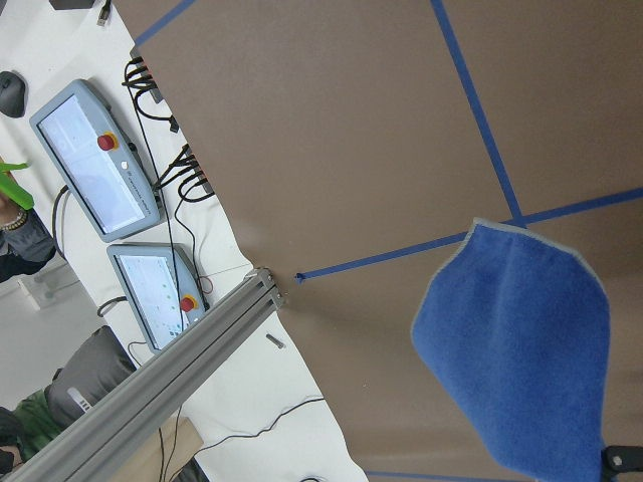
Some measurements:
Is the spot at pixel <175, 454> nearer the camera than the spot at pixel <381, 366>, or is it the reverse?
spot at pixel <381, 366>
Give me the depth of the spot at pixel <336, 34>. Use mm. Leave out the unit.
519
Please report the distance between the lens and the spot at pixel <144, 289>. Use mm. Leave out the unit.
1037
